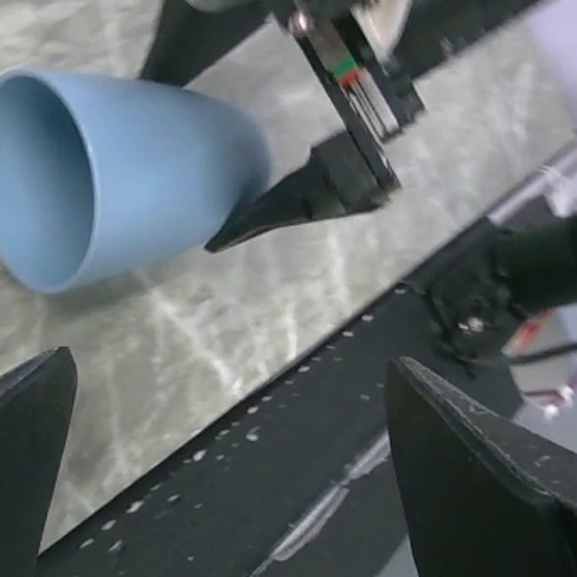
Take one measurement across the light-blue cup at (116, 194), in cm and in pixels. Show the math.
True span ≈ 6.9 cm
Opposite edges: (109, 274), (128, 80)
Span in the image = √((128 − 109)² + (274 − 80)²) = 195 px
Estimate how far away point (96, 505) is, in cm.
27.0
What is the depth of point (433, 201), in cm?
46.4
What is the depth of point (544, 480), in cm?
7.8
